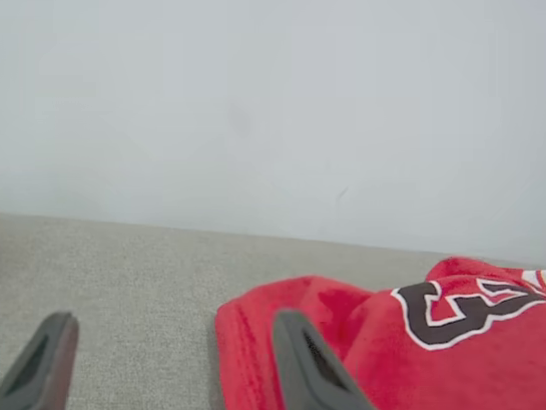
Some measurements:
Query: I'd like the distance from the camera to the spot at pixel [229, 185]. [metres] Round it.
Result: Around 0.67 metres.
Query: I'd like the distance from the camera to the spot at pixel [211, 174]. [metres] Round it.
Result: Around 0.65 metres.
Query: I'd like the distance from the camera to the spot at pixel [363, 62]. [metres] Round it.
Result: Around 0.65 metres.
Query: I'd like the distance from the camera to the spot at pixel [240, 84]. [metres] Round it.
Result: Around 0.62 metres.
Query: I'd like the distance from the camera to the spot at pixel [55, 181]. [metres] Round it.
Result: Around 0.59 metres.
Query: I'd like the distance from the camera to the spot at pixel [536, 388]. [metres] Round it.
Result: Around 0.20 metres.
